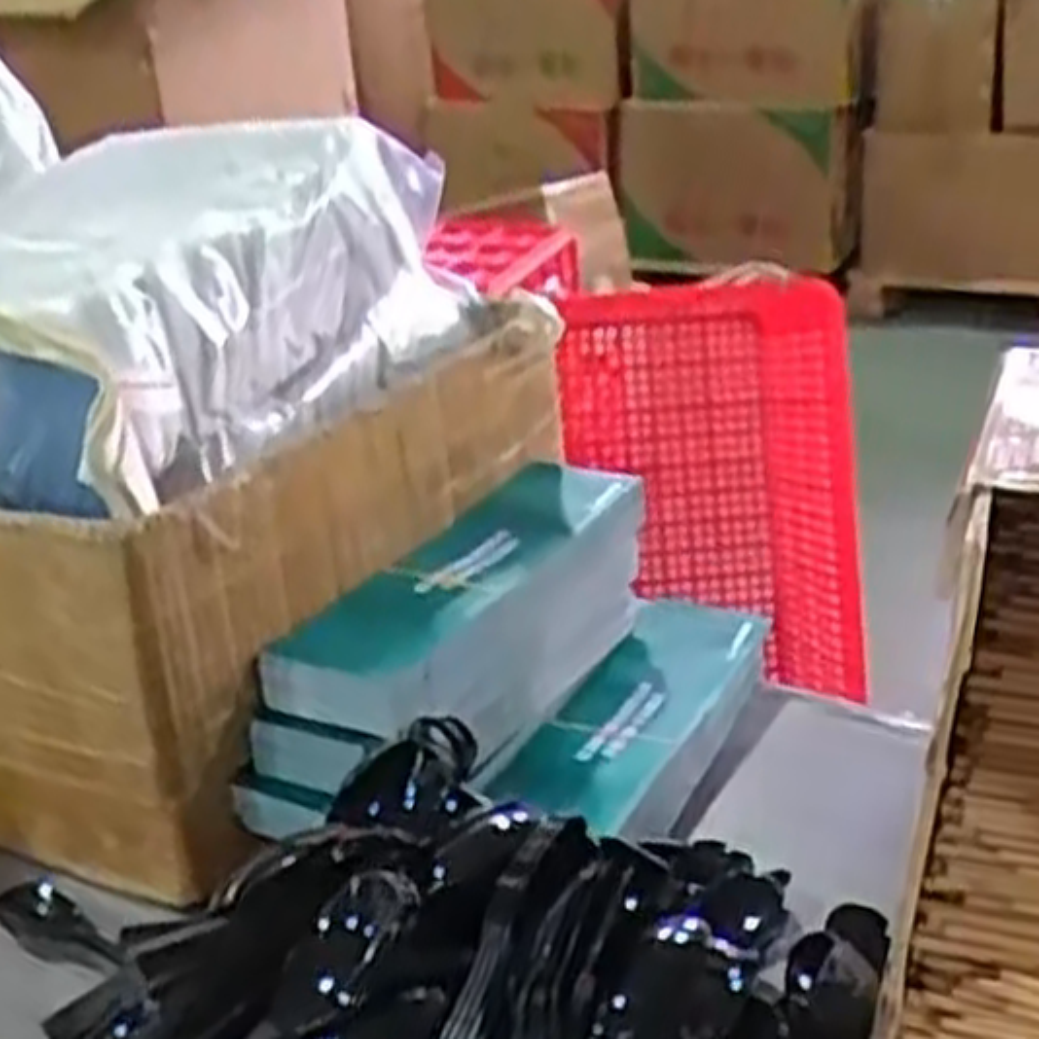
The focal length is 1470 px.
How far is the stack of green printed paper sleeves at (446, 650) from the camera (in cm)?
85.2
